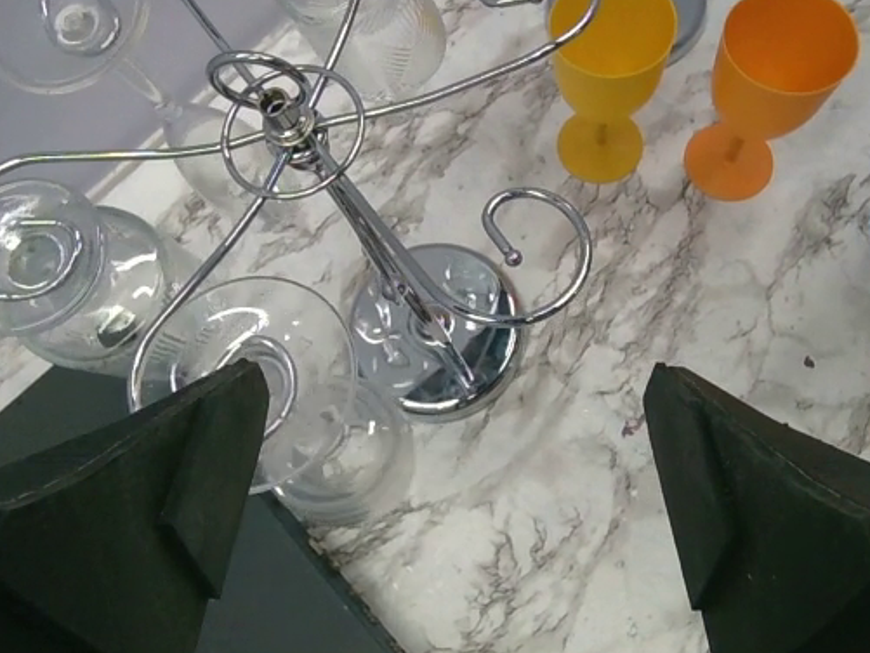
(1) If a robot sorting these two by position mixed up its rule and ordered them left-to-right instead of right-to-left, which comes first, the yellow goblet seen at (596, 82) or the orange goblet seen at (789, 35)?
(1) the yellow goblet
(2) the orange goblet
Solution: (1) the yellow goblet
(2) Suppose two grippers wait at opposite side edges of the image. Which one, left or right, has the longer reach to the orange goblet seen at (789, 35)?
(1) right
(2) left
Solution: (2) left
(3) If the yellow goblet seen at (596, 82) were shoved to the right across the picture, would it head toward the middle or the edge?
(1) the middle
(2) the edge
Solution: (2) the edge
